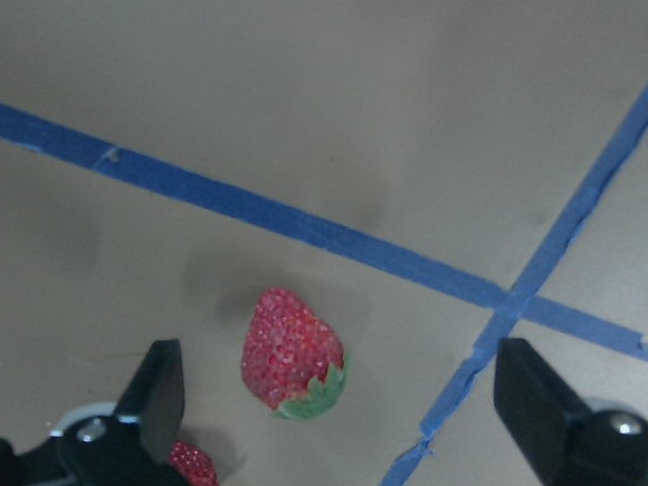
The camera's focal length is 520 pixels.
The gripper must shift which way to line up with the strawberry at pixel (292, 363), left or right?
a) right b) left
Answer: b)
